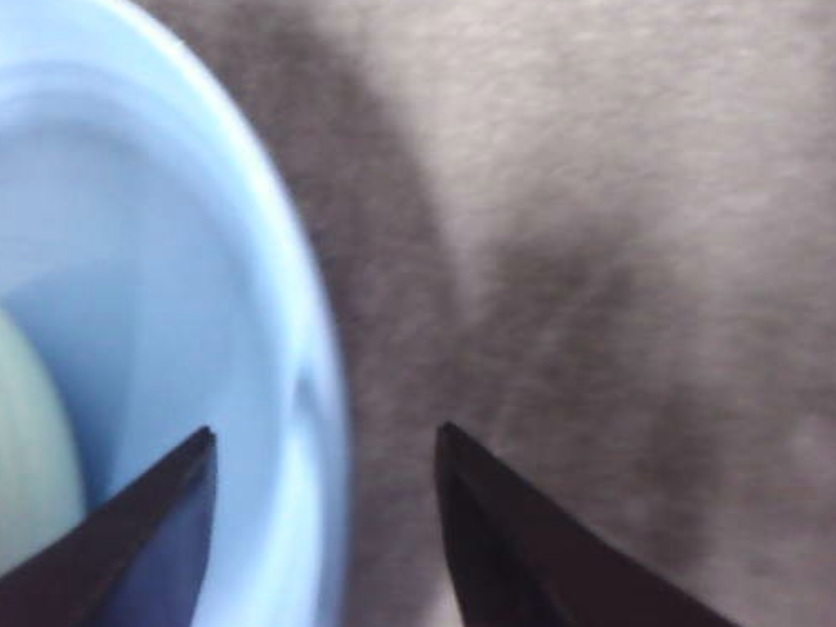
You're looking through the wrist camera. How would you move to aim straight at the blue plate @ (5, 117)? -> Left: 77 millimetres, up: 40 millimetres
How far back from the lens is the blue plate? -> 183 millimetres
